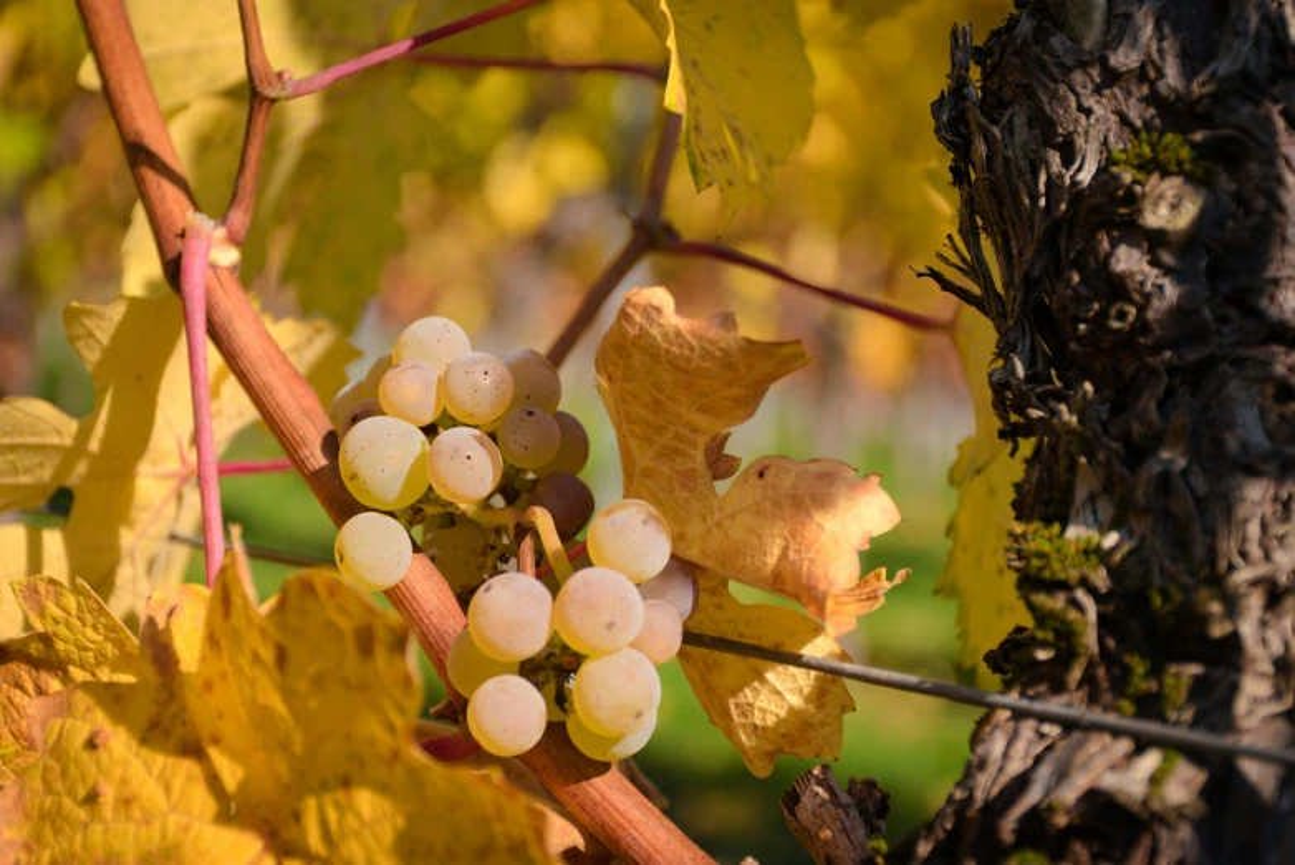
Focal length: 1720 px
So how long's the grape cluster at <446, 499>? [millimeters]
It measures roughly 67mm.

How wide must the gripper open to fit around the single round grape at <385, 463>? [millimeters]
Around 14mm across.

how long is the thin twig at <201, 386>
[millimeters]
About 59mm.

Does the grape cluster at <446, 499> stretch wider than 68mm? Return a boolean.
False

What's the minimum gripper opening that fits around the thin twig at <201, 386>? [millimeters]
That'd be about 3mm.

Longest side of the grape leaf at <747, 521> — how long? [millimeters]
Around 71mm long.

